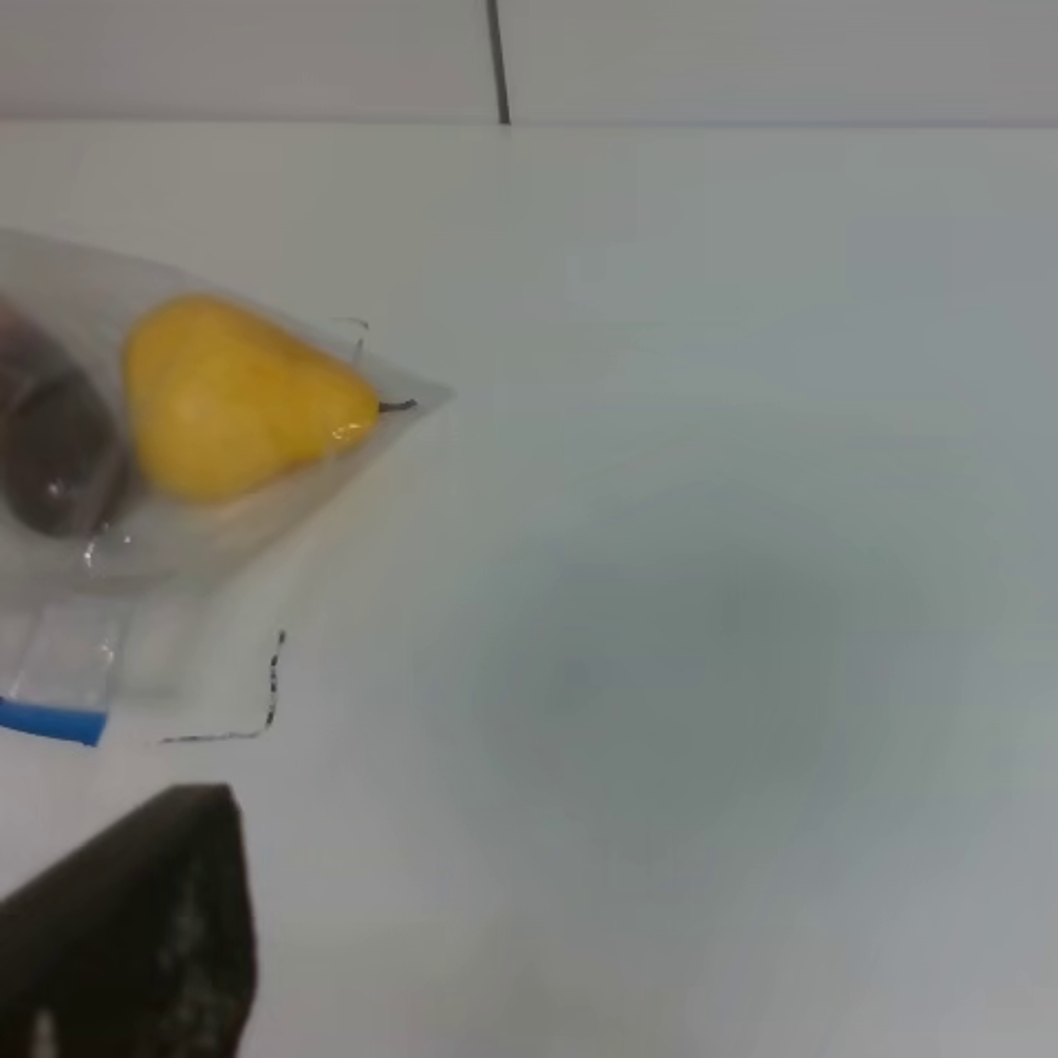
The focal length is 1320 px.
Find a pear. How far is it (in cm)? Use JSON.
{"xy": [232, 395], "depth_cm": 49.5}
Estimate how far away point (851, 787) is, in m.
0.437
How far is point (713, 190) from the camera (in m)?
0.676
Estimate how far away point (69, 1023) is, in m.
0.090
